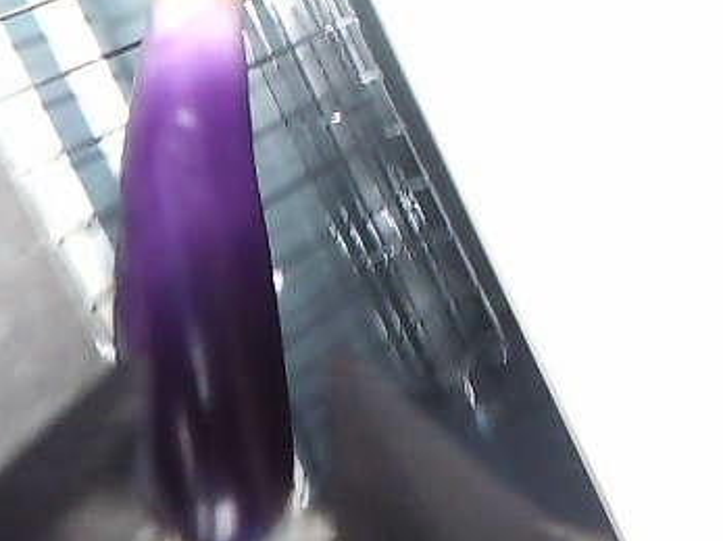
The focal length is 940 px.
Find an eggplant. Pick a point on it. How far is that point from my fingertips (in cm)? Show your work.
Where the fingertips would meet: pixel (238, 382), depth ≈ 12.3 cm
Eggplant: pixel (194, 306), depth ≈ 24.2 cm
Ahead = object depth − fingertip depth = 24.2 − 12.3 = 11.9 cm
Right of the fingertips ≈ -1.0 cm
Down from the fingertips ≈ 0.9 cm
Distance = √(ahead² + right² + down²) = √(11.9² + (-1.0)² + 0.9²) = 12.0 cm
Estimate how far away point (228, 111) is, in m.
0.258
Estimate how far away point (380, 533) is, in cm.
9.0
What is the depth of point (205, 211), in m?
0.249
